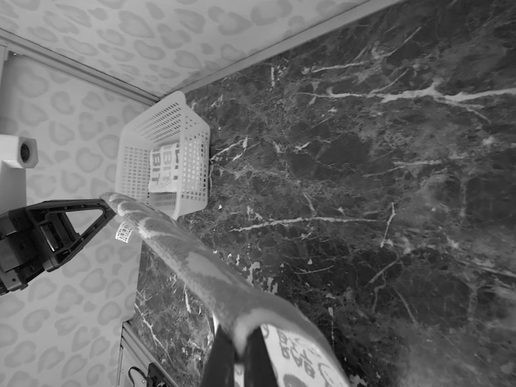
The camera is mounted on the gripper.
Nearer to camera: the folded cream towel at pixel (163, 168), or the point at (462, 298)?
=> The point at (462, 298).
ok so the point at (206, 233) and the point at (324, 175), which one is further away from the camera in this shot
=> The point at (206, 233).
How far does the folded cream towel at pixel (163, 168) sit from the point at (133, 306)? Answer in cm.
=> ~50.9 cm.
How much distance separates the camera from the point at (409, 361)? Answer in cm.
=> ~28.9 cm.
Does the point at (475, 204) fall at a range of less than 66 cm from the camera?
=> Yes.
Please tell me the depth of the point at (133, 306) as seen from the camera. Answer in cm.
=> ~80.5 cm.
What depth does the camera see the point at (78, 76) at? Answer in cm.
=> ~62.3 cm.
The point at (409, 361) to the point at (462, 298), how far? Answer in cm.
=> ~9.1 cm.
